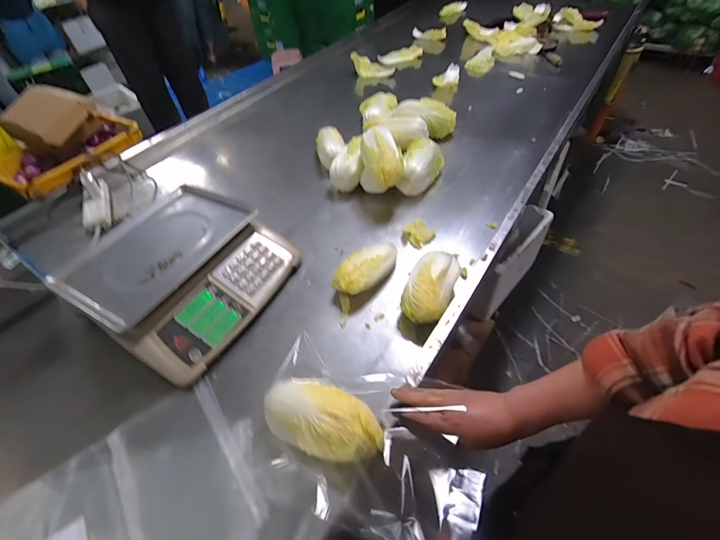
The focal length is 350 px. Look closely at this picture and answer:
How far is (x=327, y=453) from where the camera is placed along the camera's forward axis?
0.437 meters

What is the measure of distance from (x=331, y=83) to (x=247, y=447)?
1.368 meters

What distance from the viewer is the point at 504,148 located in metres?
0.967

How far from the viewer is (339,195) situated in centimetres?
90.3

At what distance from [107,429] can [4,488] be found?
15.7 centimetres

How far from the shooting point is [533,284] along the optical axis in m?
1.552

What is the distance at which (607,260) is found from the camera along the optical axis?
1712 mm

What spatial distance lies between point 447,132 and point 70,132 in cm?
168.1

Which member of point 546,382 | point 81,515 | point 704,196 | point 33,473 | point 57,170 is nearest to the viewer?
point 546,382

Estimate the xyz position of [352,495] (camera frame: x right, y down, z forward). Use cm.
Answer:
(-0.9, 27.2, 42.1)

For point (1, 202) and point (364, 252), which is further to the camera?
point (1, 202)

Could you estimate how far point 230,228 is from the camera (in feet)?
2.368

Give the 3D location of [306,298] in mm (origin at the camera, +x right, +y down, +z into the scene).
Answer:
(-109, 58, 706)

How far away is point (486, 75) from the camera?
1.327m

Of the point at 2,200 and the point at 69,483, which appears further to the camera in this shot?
the point at 2,200

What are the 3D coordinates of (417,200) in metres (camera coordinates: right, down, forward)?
(0.144, -0.174, 0.864)

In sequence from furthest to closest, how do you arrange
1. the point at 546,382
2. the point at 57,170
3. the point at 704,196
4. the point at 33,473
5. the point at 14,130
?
the point at 704,196
the point at 14,130
the point at 57,170
the point at 33,473
the point at 546,382

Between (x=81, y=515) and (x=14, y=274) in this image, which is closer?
(x=81, y=515)

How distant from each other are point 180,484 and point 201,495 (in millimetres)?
38

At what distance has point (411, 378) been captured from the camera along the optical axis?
542 millimetres

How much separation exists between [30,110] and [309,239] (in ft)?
5.833

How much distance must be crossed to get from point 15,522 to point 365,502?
48.8cm

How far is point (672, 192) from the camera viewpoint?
198.9 centimetres
